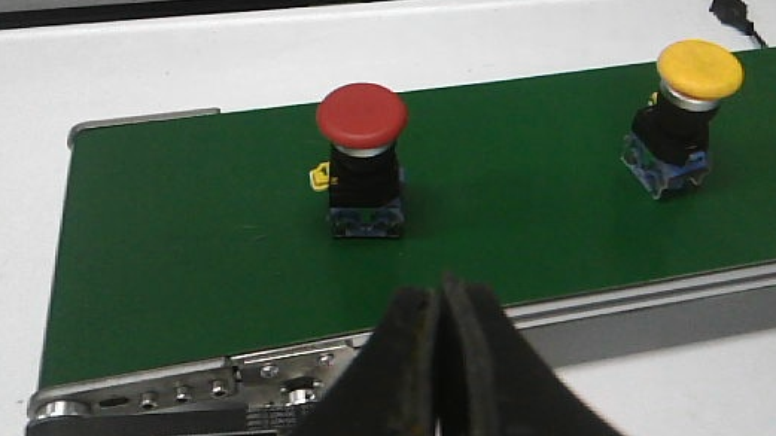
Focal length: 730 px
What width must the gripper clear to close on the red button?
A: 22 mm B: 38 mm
B
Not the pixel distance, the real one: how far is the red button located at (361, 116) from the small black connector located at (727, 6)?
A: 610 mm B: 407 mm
B
